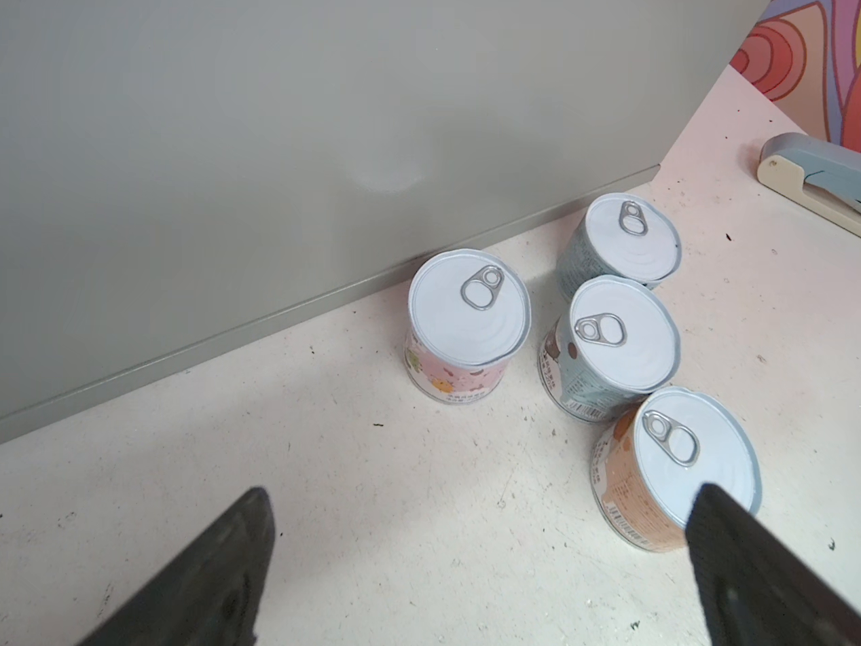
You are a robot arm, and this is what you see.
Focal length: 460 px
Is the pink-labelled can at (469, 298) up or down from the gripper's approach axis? down
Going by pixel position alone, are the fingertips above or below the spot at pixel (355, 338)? below
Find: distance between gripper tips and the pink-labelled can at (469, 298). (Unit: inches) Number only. 7.3
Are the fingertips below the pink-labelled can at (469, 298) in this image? yes
